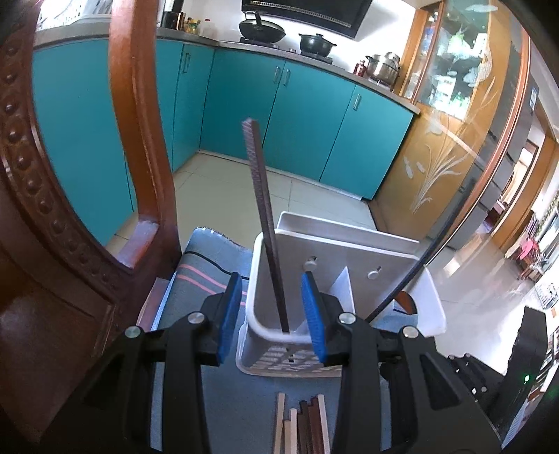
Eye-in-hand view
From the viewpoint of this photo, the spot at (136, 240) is 16.9 centimetres away.
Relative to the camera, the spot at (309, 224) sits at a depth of 13.8 centimetres.
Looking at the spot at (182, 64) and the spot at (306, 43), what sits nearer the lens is the spot at (182, 64).
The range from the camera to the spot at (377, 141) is 112.6 centimetres.
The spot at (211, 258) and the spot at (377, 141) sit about 126.8 centimetres from each other.
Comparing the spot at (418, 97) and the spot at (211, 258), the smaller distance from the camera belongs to the spot at (211, 258).
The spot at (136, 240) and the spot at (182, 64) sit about 93.9 centimetres from each other.
